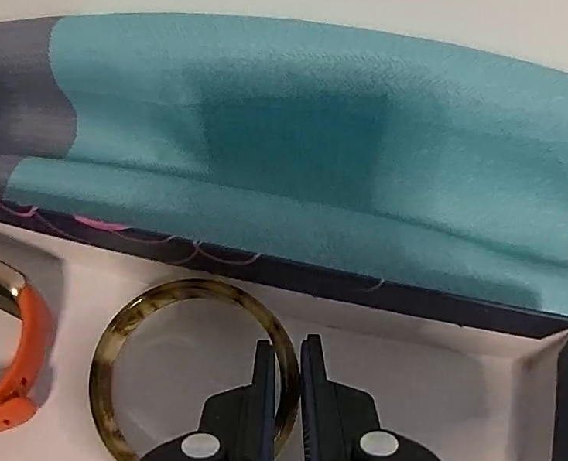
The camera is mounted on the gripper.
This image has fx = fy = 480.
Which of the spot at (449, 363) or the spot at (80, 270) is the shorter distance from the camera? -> The spot at (449, 363).
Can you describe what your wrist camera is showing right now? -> I'm looking down into a white-lined box or tray with a dark rim, where a shiny, brownish-gold ring lies near the tips of my black gripper. Part of an orange band-like object is visible at the left edge. Teal fabric with a greyish section runs along the far side of the box.
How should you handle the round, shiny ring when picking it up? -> Grip the rim gently.
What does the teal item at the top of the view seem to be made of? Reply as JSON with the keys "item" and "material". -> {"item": "teal item", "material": "fabric"}
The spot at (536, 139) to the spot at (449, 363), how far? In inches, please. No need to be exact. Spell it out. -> Three inches.
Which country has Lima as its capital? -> Peru
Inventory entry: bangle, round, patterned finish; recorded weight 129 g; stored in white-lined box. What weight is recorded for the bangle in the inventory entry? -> 129 g
